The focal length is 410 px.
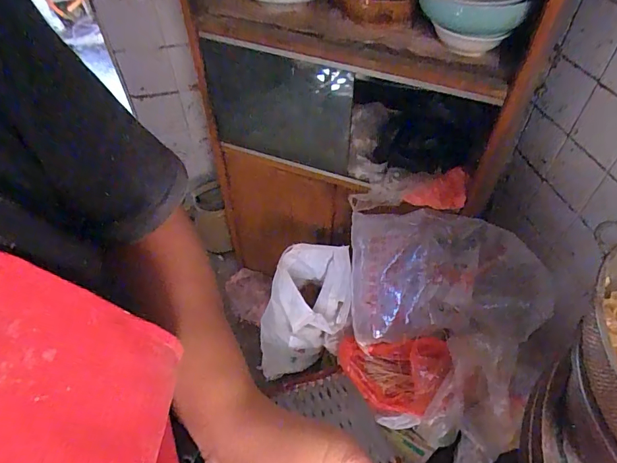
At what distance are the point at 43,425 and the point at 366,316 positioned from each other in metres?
1.023

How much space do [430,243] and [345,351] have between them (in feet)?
1.202

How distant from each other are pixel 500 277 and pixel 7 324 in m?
1.023

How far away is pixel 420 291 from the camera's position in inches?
41.88

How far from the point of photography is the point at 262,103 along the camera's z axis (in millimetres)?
1187

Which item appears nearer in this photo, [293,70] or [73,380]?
[73,380]

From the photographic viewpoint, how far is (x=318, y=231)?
1.291 metres

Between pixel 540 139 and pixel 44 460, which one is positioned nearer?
pixel 44 460

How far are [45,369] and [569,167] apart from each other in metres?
1.223

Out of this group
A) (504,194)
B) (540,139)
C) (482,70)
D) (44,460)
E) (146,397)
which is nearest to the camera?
(44,460)

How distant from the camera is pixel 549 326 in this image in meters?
0.946

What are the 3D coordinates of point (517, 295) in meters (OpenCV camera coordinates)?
(0.519, 0.158, 0.985)

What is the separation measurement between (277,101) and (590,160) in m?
0.849

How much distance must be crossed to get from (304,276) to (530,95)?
2.680ft

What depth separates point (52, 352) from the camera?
0.183 m

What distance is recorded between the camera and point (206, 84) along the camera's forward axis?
119.4cm

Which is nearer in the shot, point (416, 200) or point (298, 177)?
point (416, 200)

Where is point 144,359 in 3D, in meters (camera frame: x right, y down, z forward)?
(-0.082, 0.064, 0.217)

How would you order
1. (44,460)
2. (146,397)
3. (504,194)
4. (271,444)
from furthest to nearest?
1. (504,194)
2. (271,444)
3. (146,397)
4. (44,460)

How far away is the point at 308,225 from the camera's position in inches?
51.08

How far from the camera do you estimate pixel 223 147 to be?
52.47 inches

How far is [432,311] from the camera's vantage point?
106.5cm

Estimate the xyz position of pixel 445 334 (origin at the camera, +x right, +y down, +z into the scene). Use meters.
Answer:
(0.361, 0.270, 1.055)
